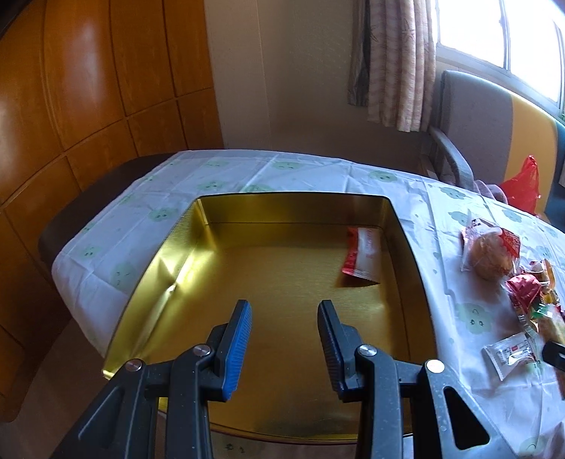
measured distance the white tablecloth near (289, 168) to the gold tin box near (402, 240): 31.9 centimeters
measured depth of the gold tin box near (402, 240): 23.1 centimeters
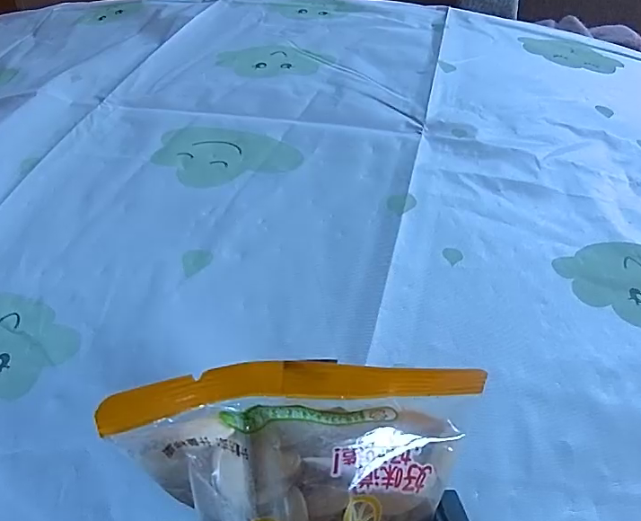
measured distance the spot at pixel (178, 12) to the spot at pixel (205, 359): 31.9 centimeters
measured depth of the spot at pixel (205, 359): 15.9 centimeters
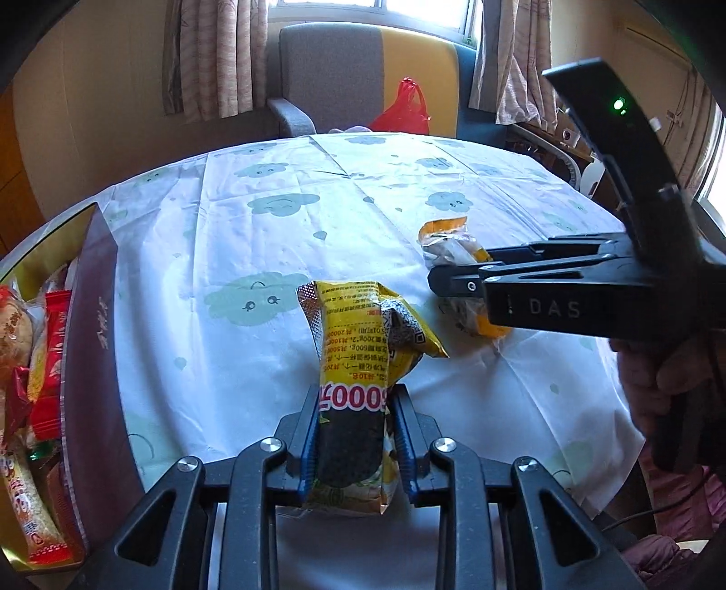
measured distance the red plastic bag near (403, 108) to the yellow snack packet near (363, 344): 77.3 centimeters
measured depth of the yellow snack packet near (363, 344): 10.4 centimeters
